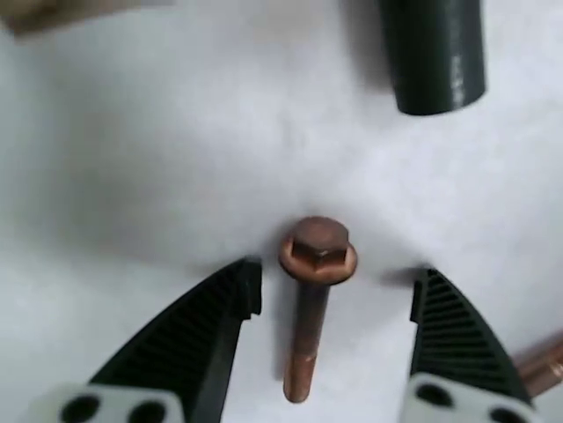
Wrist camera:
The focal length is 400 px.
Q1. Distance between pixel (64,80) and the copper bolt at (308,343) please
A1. 10.5 centimeters

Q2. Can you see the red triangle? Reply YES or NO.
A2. NO

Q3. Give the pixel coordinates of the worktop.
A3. (133,176)

